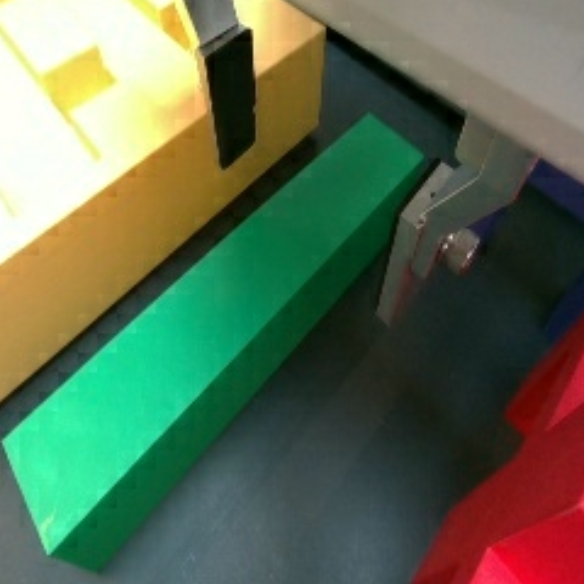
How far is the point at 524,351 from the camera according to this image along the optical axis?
0.620ft

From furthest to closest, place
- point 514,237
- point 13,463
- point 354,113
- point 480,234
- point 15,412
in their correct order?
point 354,113 → point 514,237 → point 480,234 → point 15,412 → point 13,463

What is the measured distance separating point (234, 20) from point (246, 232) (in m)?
0.07

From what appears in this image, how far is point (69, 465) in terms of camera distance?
0.404 ft

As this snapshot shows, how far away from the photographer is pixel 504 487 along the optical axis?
0.10 meters

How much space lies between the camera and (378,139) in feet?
0.66

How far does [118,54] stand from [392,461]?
21.8 centimetres

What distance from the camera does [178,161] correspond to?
17.9 cm

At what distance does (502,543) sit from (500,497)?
22 millimetres

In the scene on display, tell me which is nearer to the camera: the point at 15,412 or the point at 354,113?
the point at 15,412

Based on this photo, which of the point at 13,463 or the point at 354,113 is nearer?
the point at 13,463

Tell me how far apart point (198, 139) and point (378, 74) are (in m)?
0.17

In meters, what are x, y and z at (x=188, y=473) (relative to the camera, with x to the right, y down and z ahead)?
(-0.044, 0.057, 0.159)

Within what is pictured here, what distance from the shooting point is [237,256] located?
0.536ft

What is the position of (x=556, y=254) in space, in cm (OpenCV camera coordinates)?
(15.1, -1.6, 21.8)

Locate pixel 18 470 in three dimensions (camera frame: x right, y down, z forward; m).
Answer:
(-0.090, 0.044, 0.122)

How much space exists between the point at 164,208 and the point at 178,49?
0.08 metres

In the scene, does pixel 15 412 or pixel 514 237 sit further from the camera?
pixel 514 237

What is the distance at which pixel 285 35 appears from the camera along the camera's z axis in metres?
0.21

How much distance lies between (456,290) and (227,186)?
0.13 metres

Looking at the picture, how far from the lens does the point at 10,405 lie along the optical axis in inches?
6.65

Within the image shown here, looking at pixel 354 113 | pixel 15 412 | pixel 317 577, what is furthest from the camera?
pixel 354 113

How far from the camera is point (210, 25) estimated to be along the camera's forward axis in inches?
6.02
